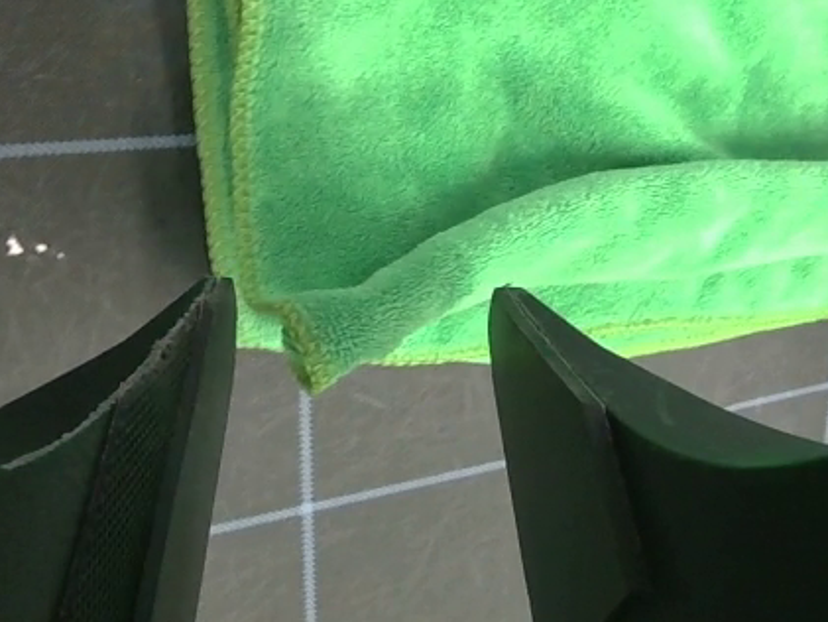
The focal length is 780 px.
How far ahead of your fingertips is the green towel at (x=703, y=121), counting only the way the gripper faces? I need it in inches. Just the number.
3.2

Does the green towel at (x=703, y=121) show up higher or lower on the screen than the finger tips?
higher

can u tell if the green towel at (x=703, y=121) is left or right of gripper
right

